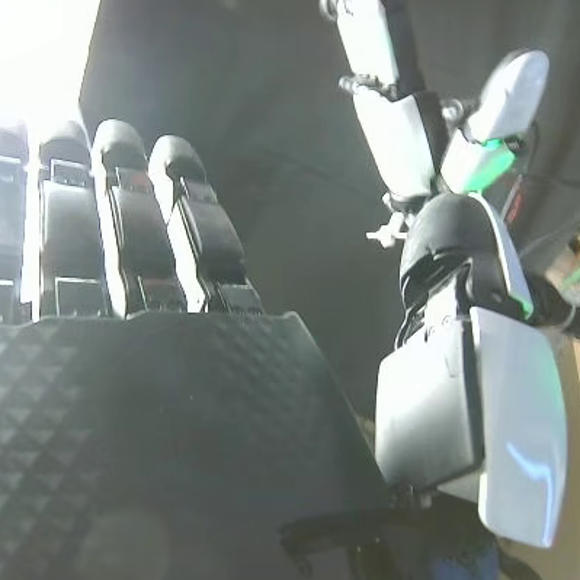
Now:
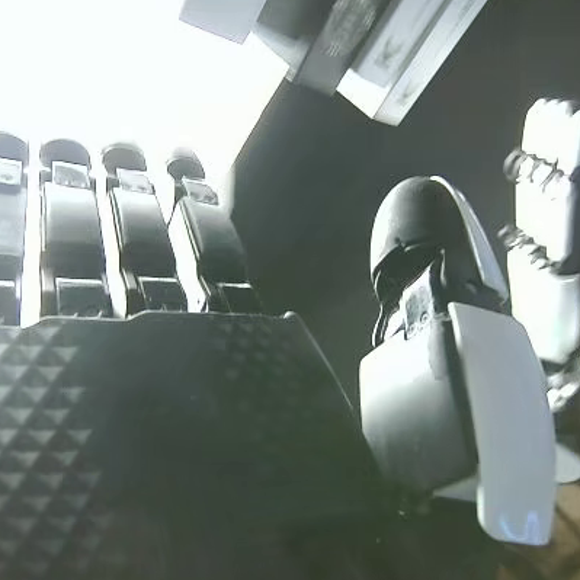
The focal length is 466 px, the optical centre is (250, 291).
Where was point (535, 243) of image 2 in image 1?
[371, 79]
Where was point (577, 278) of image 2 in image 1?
[412, 97]
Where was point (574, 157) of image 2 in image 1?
out of view
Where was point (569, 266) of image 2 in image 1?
[403, 88]
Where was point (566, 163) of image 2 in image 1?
out of view
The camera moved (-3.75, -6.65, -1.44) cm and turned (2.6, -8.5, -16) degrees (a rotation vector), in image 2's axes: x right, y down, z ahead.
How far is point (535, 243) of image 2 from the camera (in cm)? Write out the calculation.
Match in image 1: (371, 79)
Lens distortion: too large to triangulate
Estimated depth ≈ 31.3 cm
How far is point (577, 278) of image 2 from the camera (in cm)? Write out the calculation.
Match in image 1: (412, 97)
Lens distortion: too large to triangulate
Estimated depth ≈ 29.9 cm
